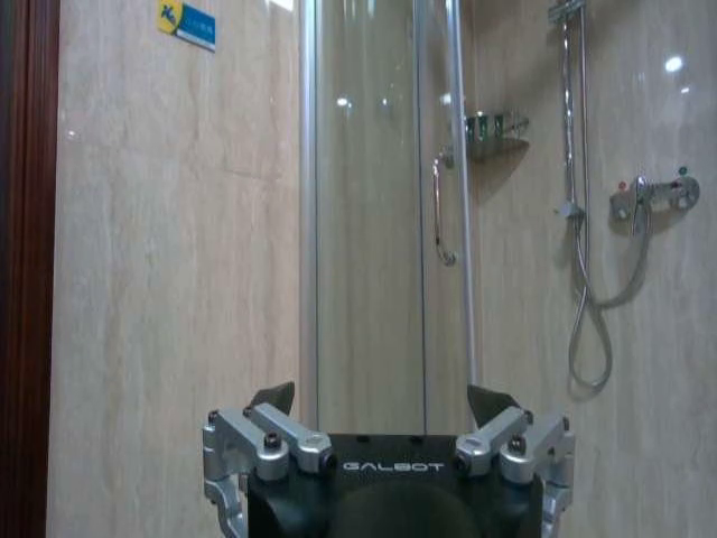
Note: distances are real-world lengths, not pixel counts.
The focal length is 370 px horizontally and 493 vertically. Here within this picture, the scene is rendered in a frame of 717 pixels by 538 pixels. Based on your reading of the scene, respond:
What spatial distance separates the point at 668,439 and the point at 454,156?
989 mm

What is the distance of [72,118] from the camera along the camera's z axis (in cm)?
67.3

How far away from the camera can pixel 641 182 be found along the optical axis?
115.8 centimetres

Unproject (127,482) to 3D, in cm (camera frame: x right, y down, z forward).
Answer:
(-47.2, 30.9, 69.8)

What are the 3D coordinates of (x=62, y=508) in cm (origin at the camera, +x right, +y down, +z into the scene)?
(-54.4, 31.6, 63.5)

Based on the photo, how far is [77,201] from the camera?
2.203 ft

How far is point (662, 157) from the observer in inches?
44.58

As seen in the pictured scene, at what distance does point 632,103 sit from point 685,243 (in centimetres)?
37.6

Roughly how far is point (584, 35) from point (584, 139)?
0.281 meters

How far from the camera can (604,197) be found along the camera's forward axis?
1241mm

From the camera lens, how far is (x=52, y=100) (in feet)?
2.105

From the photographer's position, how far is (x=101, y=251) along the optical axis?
69.1 centimetres

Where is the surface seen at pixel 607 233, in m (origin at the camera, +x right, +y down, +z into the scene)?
(0.810, -0.095, 1.228)

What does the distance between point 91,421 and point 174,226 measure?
0.320 metres

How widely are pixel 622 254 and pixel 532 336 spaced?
1.185 ft

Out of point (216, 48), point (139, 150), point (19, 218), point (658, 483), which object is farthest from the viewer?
point (658, 483)

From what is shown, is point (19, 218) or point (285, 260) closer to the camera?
point (19, 218)

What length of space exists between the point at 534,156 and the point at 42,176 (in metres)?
1.469

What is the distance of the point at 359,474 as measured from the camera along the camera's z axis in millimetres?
126

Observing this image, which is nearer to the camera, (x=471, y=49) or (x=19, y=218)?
(x=19, y=218)

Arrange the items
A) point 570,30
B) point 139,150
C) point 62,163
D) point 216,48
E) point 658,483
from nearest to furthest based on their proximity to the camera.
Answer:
point 62,163 < point 139,150 < point 216,48 < point 658,483 < point 570,30

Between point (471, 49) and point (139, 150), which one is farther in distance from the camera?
point (471, 49)

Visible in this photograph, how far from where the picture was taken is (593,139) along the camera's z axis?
1272 mm
